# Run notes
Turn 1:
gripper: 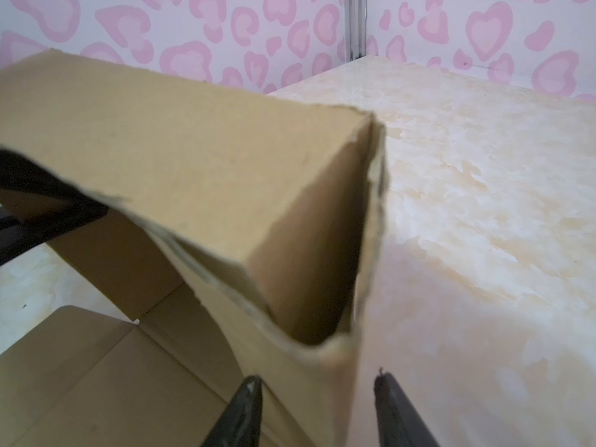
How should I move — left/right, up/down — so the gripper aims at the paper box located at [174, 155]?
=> left: 3.4 centimeters, up: 7.1 centimeters
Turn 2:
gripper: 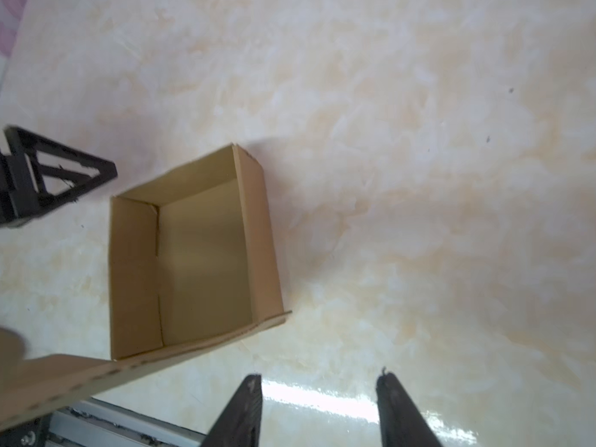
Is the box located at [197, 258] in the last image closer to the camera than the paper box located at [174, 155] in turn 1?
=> no
